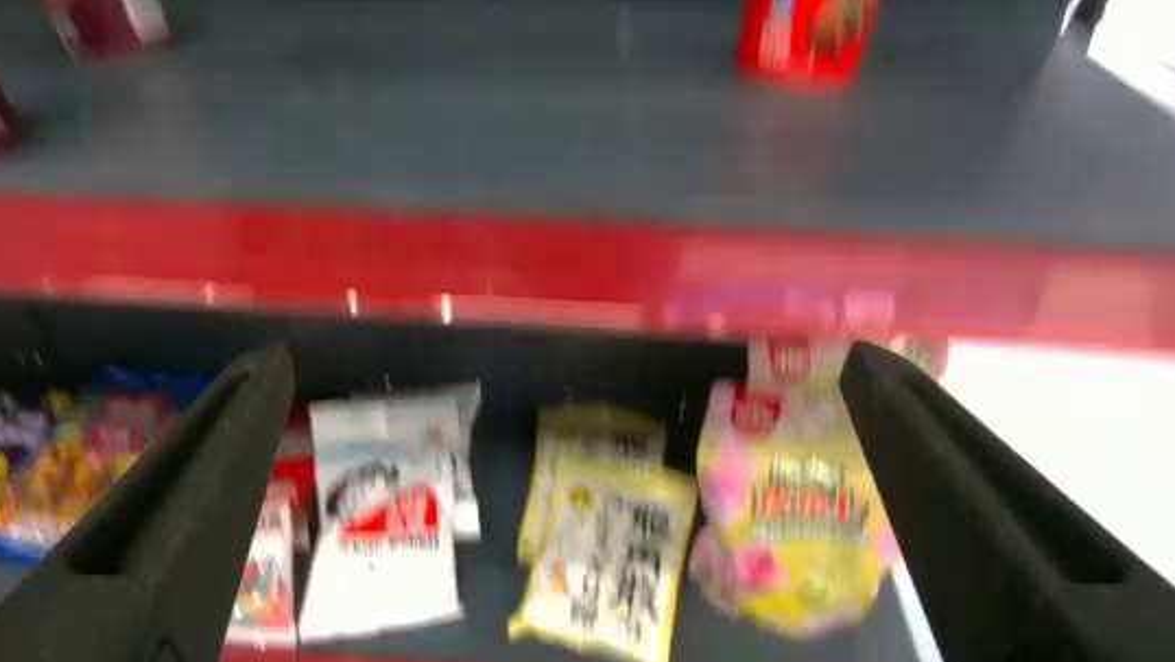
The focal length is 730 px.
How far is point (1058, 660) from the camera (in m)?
0.076
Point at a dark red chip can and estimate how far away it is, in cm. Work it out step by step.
Pixel: (804, 38)
Edges: (741, 41), (865, 41)
Apparent span = 865 - 741 = 124 px
Physical span ≈ 6.2 cm
Depth = focal length × physical span / apparent span = 730 × 6.2 / 124 = 36.5 cm
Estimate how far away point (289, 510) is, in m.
0.650
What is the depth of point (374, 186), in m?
0.305
